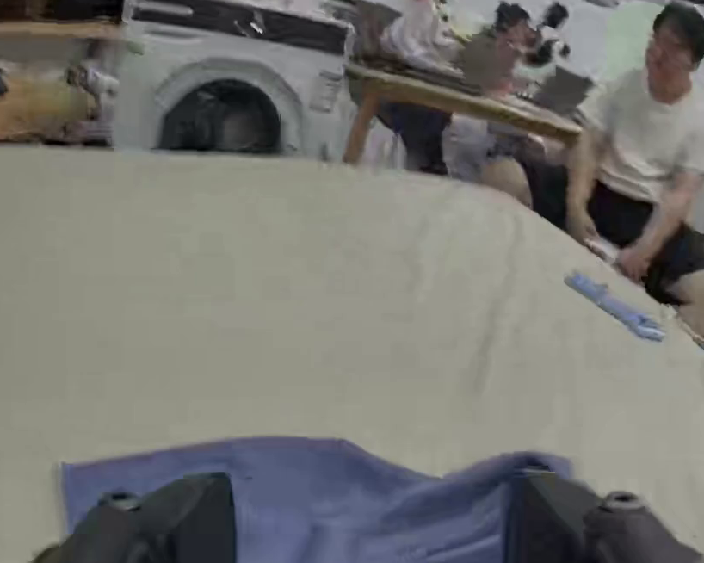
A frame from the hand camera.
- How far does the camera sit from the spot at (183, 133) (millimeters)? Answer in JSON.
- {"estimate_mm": 1203}
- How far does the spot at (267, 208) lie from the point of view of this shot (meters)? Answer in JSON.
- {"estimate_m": 0.714}
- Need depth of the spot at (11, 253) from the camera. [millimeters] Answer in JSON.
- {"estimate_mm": 451}
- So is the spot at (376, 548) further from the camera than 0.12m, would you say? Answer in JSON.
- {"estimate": true}
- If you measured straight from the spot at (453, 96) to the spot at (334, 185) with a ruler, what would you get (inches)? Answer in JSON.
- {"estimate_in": 27.5}
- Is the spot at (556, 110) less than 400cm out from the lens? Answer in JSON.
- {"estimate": true}
